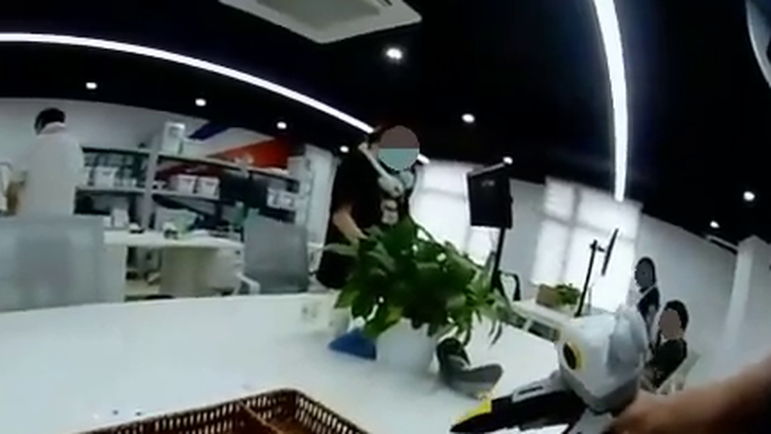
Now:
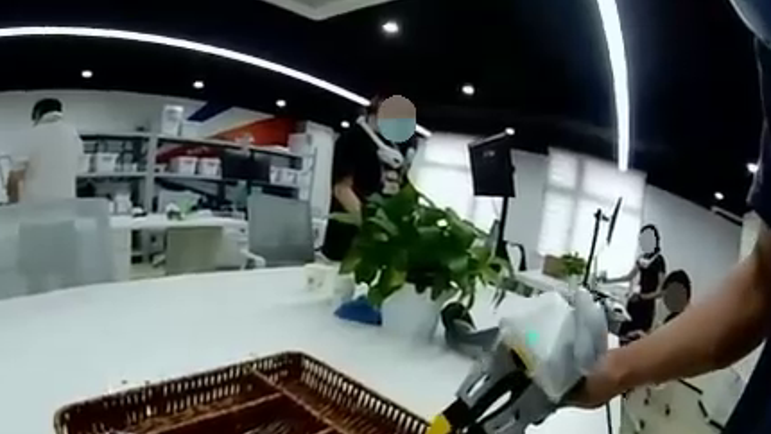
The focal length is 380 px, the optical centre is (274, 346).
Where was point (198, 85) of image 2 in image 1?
[200, 103]
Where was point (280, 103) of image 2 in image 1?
[281, 125]
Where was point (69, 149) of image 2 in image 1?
[69, 161]
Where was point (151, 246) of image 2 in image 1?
[146, 263]
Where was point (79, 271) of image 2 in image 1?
[73, 287]
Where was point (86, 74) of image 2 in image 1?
[91, 86]
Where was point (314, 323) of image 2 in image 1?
[308, 356]
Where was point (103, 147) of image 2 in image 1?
[103, 161]
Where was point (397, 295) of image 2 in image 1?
[393, 329]
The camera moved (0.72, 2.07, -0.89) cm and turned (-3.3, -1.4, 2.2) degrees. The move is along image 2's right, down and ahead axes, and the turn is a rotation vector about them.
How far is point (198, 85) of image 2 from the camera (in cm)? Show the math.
Match in image 1: (200, 103)
Lens distortion: too large to triangulate
Depth ≈ 414.6 cm
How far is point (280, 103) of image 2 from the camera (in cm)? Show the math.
Match in image 1: (281, 125)
Lens distortion: too large to triangulate
Depth ≈ 473.3 cm
